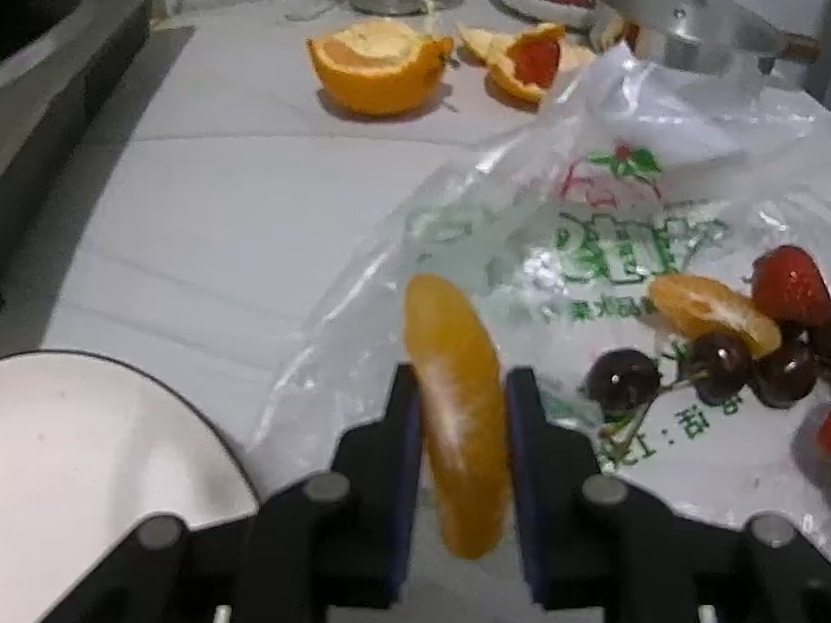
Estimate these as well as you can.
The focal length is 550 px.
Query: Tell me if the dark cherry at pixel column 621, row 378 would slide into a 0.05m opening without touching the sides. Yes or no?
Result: yes
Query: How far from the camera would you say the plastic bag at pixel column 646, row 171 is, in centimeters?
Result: 22.7cm from the camera.
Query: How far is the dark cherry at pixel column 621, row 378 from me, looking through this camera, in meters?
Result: Looks like 0.186m.
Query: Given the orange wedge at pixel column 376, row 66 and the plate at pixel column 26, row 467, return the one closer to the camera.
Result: Pretty sure it's the plate.
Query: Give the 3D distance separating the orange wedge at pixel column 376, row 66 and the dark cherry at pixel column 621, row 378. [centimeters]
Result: roughly 22.8cm
